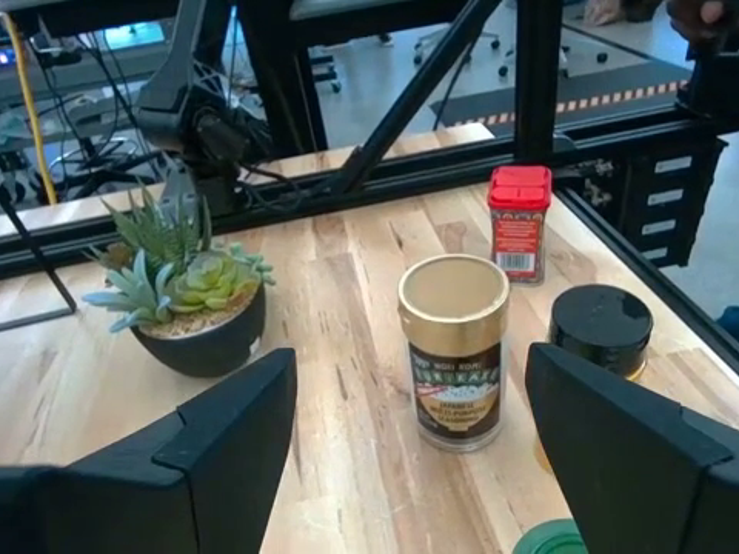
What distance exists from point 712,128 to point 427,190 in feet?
1.058

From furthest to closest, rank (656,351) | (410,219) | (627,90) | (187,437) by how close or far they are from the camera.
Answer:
(627,90) > (410,219) > (656,351) > (187,437)

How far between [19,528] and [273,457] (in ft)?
0.174

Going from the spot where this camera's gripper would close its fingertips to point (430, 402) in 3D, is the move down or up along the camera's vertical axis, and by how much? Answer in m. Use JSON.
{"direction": "down", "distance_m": 0.052}

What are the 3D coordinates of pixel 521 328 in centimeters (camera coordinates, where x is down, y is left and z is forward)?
(4.0, -11.9, 38.9)

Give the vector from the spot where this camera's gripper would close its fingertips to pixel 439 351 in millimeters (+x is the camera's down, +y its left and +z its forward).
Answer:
(18, -25, 147)

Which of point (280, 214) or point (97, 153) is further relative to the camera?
point (97, 153)

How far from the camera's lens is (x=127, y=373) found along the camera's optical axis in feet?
1.332

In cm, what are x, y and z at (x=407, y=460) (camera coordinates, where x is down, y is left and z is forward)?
(11.5, -2.3, 30.8)

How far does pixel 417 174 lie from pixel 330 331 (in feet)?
0.878

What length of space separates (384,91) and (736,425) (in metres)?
2.871

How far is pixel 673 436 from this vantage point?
64mm

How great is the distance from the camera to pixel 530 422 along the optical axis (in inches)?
12.57

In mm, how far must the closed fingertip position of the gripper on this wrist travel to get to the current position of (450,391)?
172

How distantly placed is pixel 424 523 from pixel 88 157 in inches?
104.35

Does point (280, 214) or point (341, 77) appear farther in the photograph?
point (341, 77)

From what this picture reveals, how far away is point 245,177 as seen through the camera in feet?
2.110

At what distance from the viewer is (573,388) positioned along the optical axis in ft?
0.281

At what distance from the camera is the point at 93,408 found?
0.379 meters

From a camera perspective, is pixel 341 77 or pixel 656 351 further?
pixel 341 77

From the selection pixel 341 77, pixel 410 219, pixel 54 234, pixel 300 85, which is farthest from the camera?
pixel 341 77

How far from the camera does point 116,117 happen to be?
1.882m

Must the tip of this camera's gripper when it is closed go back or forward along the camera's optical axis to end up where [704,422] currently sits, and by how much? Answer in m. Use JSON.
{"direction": "back", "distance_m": 0.042}

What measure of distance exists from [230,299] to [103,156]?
2527mm

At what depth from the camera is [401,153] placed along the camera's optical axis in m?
0.668

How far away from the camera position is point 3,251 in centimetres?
58.4

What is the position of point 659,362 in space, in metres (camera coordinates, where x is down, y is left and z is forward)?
(0.059, -0.202, 0.342)
